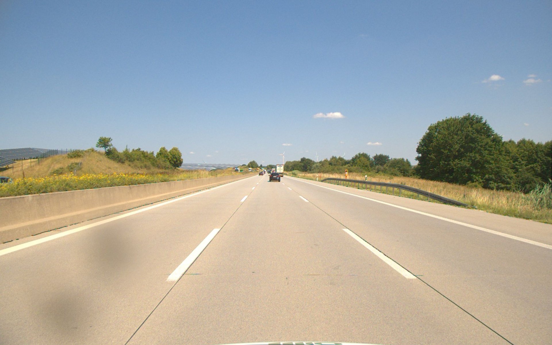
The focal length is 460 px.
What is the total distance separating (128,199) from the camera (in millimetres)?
18702

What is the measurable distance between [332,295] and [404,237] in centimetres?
552

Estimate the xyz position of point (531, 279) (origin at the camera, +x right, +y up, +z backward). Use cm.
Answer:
(359, -150, -664)

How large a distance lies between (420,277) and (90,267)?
16.7ft

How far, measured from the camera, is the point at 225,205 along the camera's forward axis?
20.8 m

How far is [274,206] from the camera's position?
795 inches

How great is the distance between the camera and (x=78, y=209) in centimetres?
1377

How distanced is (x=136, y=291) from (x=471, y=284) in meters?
4.47

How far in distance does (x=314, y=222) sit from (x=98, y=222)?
6377 mm

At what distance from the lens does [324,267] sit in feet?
24.5

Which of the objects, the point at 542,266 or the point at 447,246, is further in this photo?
the point at 447,246

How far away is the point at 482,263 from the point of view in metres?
7.88

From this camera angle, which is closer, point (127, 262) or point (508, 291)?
point (508, 291)

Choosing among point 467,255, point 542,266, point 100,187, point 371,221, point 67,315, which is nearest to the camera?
point 67,315

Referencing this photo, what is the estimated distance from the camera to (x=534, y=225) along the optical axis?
1362 centimetres

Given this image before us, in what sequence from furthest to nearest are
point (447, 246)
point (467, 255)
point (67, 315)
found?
1. point (447, 246)
2. point (467, 255)
3. point (67, 315)

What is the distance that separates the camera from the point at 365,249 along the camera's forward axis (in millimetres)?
9293

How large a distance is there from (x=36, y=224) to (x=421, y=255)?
348 inches

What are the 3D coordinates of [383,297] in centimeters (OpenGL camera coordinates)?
(127, -149, -570)

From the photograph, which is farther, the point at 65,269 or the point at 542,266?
the point at 542,266

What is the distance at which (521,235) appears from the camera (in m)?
11.5

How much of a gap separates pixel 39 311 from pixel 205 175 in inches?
1548

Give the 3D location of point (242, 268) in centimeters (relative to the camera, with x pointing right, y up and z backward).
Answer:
(-61, -150, -734)
